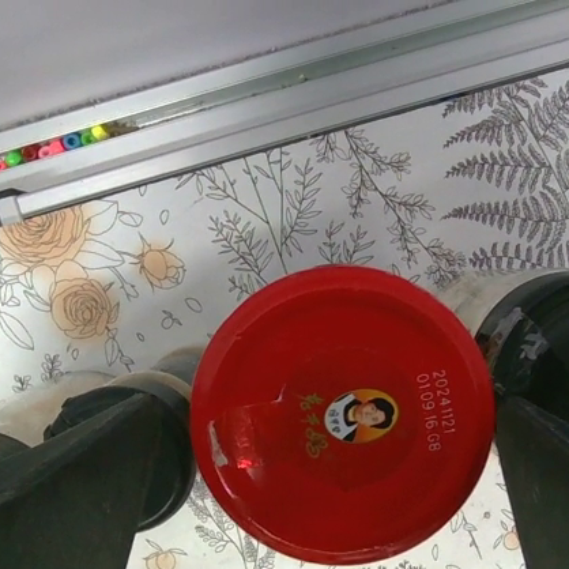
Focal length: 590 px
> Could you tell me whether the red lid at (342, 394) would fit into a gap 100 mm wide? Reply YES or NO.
YES
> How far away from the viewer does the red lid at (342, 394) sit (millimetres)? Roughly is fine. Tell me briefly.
124 mm from the camera.
